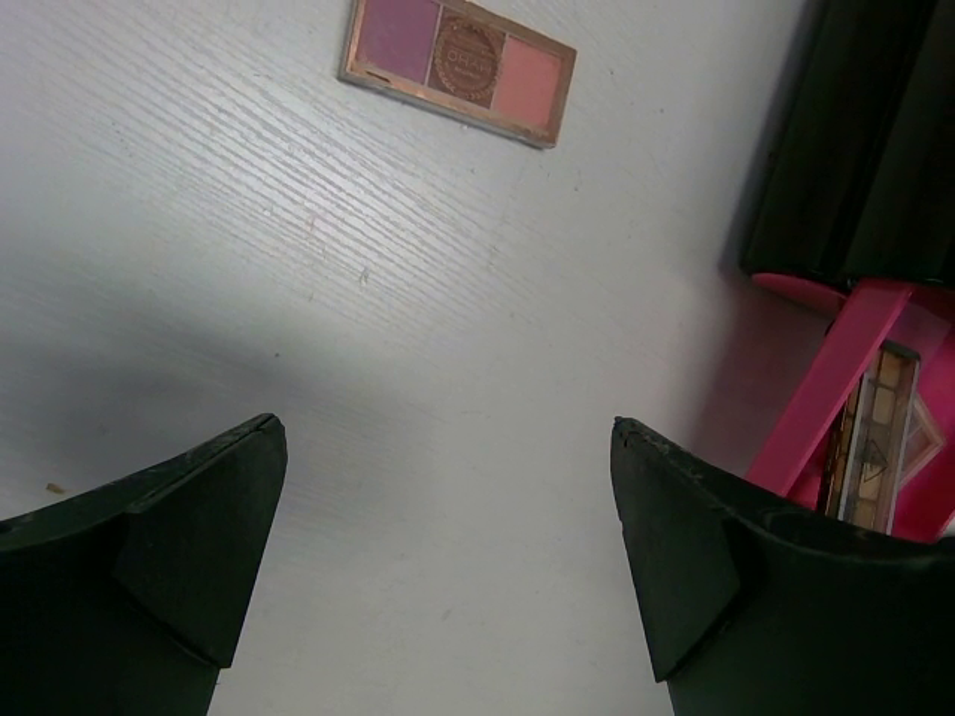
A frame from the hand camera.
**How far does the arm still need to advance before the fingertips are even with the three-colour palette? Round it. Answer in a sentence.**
Depth-wise, along the approach, the three-colour palette lies in front of the fingers by 19 centimeters.

